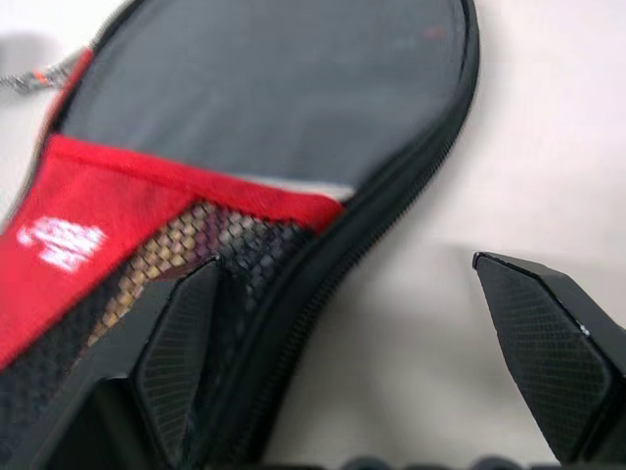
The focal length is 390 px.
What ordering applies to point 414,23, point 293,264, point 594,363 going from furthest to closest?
point 414,23 → point 293,264 → point 594,363

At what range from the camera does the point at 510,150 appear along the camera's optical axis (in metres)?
0.122

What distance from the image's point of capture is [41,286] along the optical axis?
0.426 feet

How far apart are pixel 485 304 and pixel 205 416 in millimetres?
78

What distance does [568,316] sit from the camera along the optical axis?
6.8 centimetres

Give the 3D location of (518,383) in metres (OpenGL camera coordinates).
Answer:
(0.046, -0.032, -0.083)

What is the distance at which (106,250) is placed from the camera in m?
0.131

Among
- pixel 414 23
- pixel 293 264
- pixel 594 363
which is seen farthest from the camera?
pixel 414 23

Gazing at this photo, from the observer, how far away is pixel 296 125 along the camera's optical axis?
0.127 meters

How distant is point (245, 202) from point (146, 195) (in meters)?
0.040

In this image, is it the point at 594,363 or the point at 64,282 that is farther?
the point at 64,282

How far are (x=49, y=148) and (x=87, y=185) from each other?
0.029 metres

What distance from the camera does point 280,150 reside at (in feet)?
0.403

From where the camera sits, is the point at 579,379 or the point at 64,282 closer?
the point at 579,379

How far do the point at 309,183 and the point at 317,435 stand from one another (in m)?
0.069

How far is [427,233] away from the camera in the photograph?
117 mm

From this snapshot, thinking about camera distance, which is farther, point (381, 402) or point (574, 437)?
point (381, 402)

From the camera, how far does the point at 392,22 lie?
0.144 meters

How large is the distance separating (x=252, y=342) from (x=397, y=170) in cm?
6.3

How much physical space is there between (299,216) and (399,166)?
34mm

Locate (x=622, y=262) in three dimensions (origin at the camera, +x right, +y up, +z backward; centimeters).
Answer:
(8.6, -0.8, -10.4)

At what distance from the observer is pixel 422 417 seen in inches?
3.82

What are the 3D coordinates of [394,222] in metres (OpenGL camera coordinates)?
(0.025, 0.004, -0.114)
